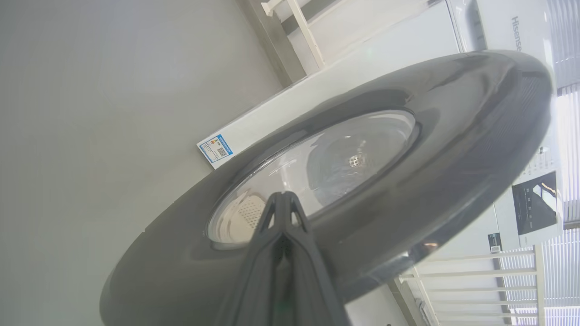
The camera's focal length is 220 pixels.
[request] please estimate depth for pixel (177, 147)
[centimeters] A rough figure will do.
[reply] 69 cm
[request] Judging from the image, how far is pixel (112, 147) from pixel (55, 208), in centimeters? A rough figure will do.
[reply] 19 cm
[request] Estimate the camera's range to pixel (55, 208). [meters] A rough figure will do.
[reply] 0.41 m
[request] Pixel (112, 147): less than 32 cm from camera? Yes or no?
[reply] no
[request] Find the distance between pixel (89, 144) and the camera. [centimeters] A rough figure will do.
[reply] 51 cm
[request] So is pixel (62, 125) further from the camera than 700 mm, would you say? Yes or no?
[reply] no
